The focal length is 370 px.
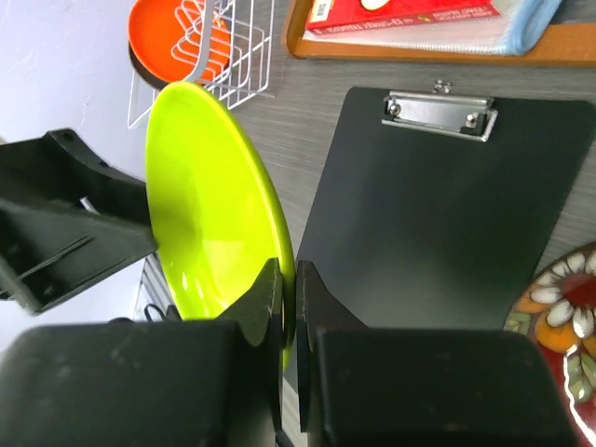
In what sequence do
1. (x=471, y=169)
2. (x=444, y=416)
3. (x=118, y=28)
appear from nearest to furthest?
(x=444, y=416)
(x=471, y=169)
(x=118, y=28)

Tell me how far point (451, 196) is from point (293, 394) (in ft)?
0.852

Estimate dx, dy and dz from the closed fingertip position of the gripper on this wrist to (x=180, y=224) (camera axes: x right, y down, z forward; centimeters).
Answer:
(-7.0, -1.7, 7.3)

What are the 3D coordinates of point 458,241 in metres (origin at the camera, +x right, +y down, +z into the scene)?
(0.111, 0.013, 0.254)

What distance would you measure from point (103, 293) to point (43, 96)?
42.2cm

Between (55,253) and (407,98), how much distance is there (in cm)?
26.9

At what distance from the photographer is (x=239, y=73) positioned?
1.794ft

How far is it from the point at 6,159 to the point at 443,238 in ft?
0.959

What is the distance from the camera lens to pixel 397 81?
312 millimetres

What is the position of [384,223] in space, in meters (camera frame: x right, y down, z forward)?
(0.071, 0.000, 0.308)

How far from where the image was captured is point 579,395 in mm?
30

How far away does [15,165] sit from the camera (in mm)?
225

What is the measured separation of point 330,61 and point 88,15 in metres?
0.502

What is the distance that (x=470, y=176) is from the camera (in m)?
0.252

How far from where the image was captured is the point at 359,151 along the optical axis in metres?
0.338

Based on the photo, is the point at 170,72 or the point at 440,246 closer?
the point at 440,246

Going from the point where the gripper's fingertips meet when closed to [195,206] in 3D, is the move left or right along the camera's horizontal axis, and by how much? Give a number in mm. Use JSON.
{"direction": "left", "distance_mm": 58}

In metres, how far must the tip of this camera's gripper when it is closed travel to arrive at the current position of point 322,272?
0.217

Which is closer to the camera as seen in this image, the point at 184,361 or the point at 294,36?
the point at 184,361

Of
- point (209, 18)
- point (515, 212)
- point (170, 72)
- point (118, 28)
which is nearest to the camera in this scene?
point (515, 212)

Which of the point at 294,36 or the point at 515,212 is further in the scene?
the point at 294,36

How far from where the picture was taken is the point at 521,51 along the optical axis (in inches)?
8.07

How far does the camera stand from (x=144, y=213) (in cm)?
26.0

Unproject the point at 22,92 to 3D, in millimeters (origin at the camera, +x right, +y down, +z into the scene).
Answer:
(-469, -221, 612)

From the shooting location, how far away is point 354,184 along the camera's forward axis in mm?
340

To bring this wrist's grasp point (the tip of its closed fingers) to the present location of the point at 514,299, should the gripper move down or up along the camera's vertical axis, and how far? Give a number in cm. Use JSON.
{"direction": "down", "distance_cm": 2.9}

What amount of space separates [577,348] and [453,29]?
205 millimetres
